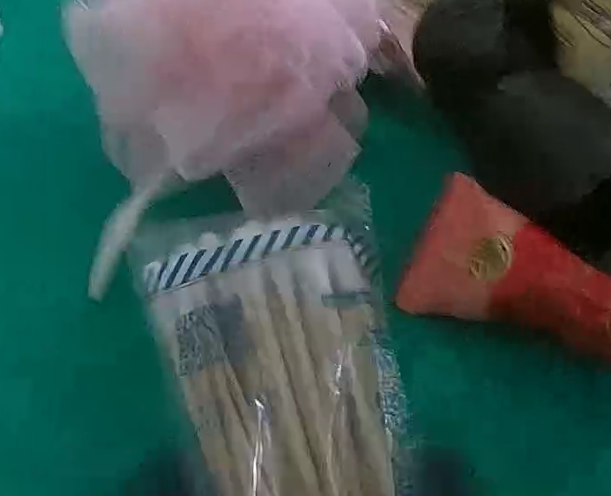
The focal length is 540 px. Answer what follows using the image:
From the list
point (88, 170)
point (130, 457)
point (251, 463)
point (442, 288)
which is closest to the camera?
point (251, 463)

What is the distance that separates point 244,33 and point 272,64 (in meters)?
0.01

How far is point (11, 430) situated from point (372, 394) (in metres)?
0.09

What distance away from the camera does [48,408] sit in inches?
4.80

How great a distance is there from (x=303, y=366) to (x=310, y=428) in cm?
1.2

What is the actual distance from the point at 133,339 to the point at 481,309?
3.60 inches

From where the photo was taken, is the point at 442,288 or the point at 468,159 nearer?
the point at 442,288

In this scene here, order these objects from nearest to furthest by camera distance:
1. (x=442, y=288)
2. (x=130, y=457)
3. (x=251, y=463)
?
(x=251, y=463), (x=130, y=457), (x=442, y=288)

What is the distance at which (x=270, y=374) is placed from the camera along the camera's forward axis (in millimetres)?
102

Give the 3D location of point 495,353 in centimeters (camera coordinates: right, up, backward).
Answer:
(4.9, -2.6, -13.2)

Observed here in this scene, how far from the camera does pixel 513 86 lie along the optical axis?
0.533ft

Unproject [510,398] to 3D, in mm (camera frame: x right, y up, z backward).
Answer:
(51, -36, -124)

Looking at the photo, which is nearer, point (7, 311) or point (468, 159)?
point (7, 311)

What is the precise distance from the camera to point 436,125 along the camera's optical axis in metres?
0.19

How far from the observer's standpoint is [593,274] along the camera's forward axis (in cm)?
12.7

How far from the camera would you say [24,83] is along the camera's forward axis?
21.7 cm

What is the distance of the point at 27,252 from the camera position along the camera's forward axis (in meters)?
0.15

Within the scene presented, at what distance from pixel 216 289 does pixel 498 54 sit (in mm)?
124

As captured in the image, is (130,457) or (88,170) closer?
(130,457)

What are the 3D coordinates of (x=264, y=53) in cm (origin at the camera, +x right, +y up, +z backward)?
(-1.0, 4.9, -13.0)

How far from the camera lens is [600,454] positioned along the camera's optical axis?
0.374 ft

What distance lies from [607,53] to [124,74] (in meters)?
0.16

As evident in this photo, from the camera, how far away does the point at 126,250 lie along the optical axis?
0.498ft
